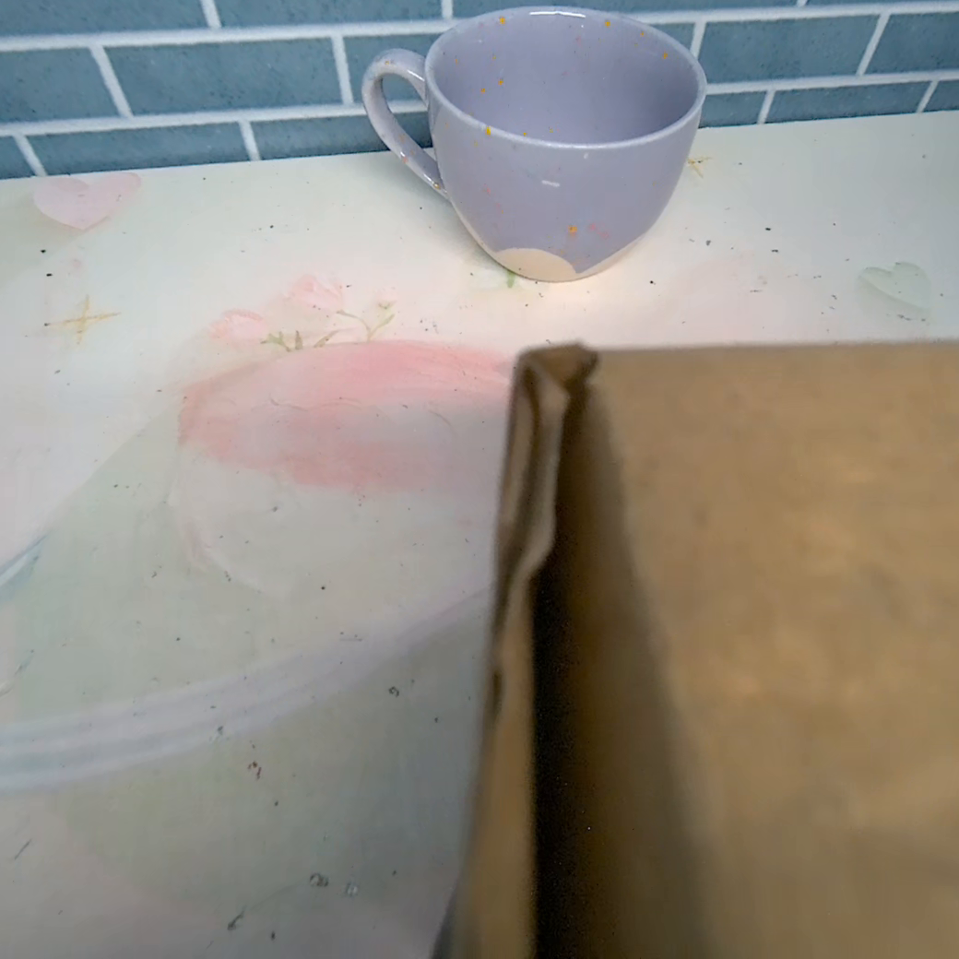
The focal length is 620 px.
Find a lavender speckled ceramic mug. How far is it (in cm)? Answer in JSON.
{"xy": [561, 92], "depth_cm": 31.4}
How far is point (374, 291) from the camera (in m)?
0.300
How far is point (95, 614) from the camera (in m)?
0.205
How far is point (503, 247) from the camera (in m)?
0.282
